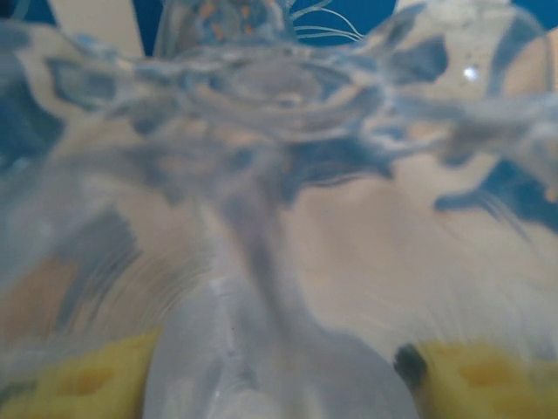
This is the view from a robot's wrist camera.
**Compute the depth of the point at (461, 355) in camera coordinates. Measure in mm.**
73 mm.

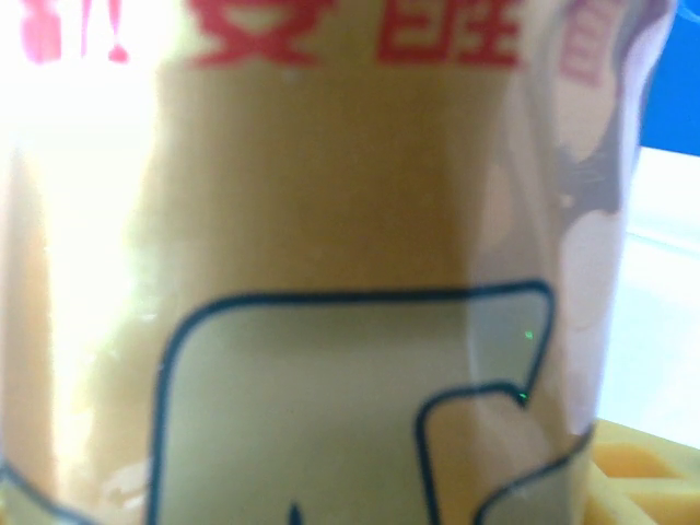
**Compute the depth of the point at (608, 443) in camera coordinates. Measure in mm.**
74 mm.

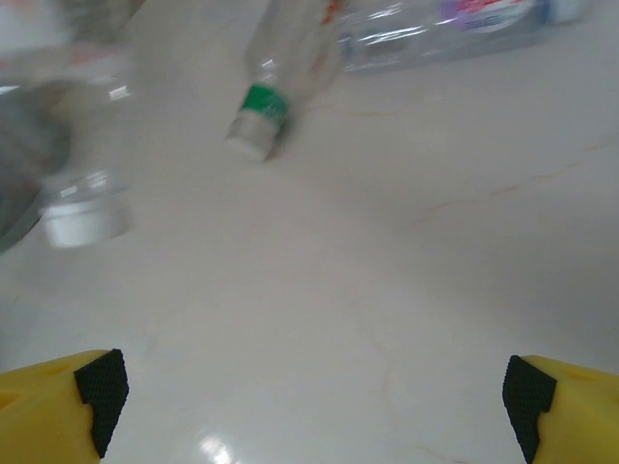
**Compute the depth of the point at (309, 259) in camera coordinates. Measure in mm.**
310 mm.

